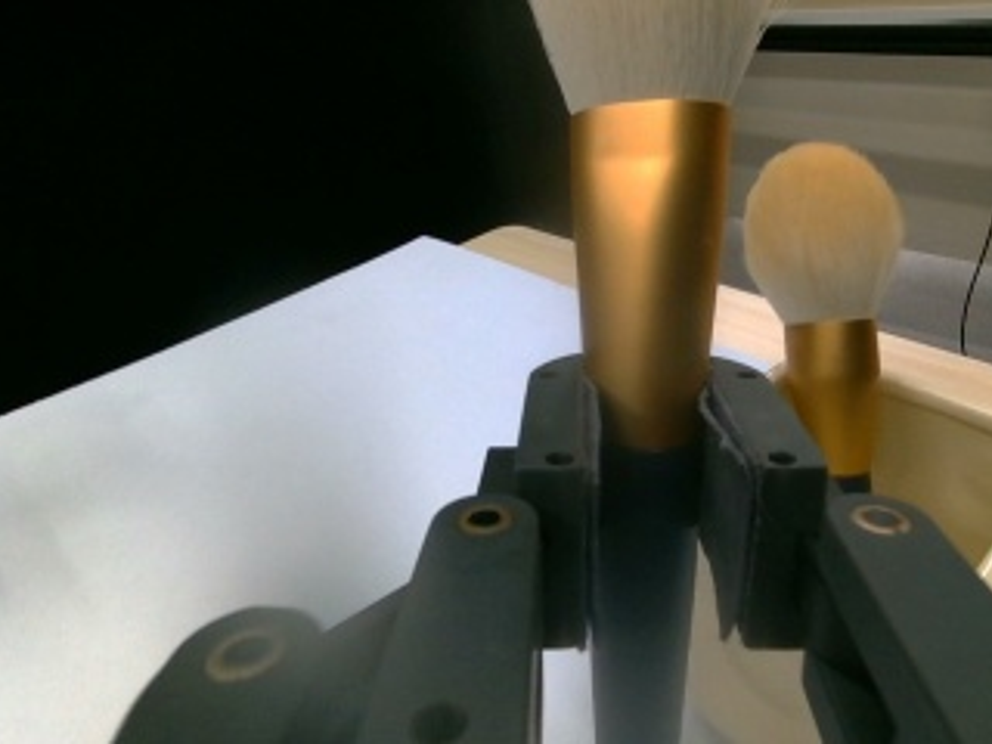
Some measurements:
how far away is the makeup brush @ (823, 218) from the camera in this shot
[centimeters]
I'd say 18.1 cm.
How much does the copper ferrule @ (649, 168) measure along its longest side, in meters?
I make the copper ferrule @ (649, 168) about 0.044 m.
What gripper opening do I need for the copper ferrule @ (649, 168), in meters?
0.017 m wide.
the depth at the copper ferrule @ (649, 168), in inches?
Depth: 3.1 in.
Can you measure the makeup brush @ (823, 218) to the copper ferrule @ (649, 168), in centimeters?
About 11.7 cm, straight-line.
